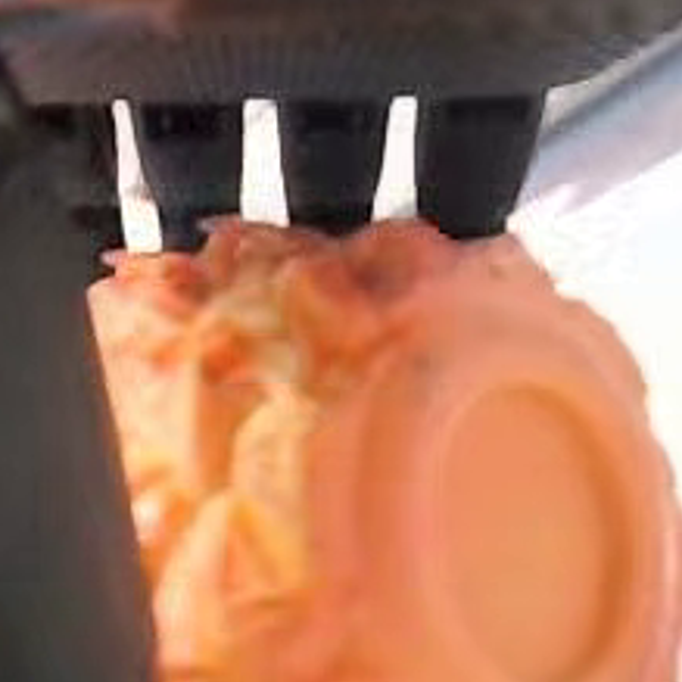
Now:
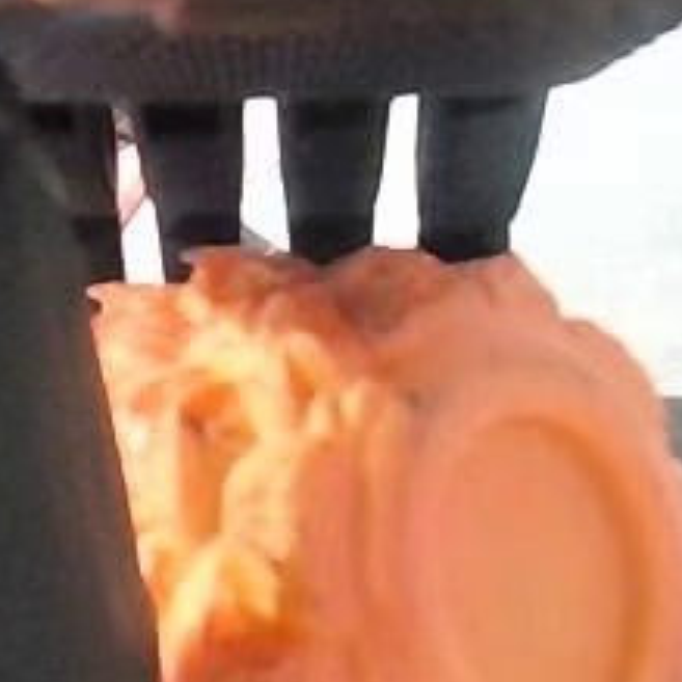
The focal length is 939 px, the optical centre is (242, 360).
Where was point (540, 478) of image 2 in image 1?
moved
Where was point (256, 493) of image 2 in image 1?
moved
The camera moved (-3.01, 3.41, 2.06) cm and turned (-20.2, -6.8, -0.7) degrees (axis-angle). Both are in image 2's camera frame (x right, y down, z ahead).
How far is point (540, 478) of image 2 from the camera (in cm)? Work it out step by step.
Same point in image 1: it moved, so can't triangulate
Depth ≈ 9.2 cm
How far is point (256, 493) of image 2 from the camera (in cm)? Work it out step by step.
Same point in image 1: it moved, so can't triangulate
Depth ≈ 8.9 cm
